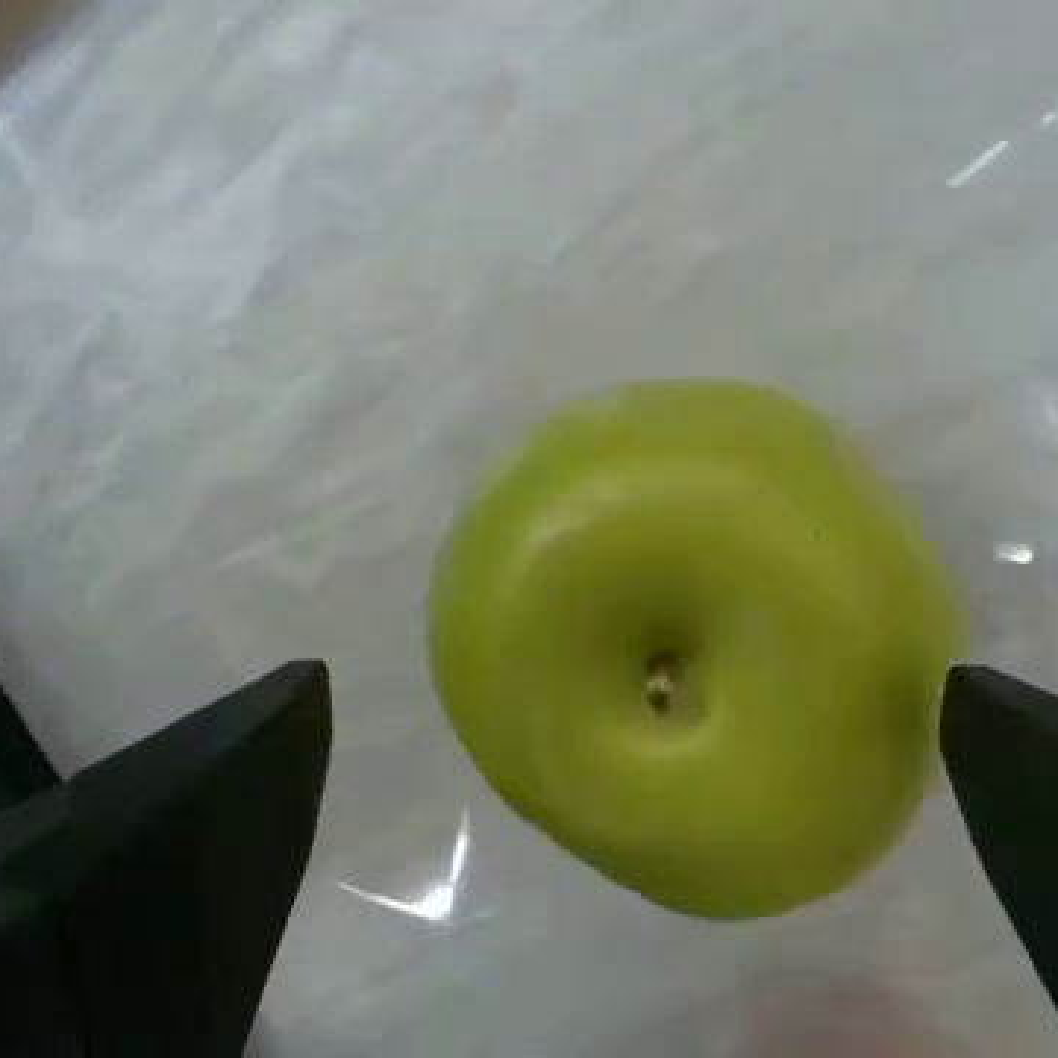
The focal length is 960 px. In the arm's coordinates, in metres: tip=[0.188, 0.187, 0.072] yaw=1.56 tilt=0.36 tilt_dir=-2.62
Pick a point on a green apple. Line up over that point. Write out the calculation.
Green apple: at (686, 683)
Spot straight below the gripper: (664, 660)
Offset right in the picture ≈ 0.003 m
Offset up in the picture ≈ -0.004 m
Picture right, in the arm's axes = (cos(yaw), sin(yaw)) = (cos(1.56), sin(1.56)) = (0.011, 1.000)
Picture up, in the arm's axes = (-sin(yaw), cos(yaw)) = (-1.000, 0.011)
Move = offset right * picture right + offset up * picture up = 0.003 * (0.011, 1.000) + (-0.004) * (-1.000, 0.011) = (0.004, 0.003) m
New position = tip + move = (0.188, 0.187) + (0.004, 0.003) = (0.192, 0.190) m
Distance to move = sqrt(0.004^2 + 0.003^2) = 0.005 m
Lined up before the move (within 0.02 m)? 0.005 < 0.02, so yes
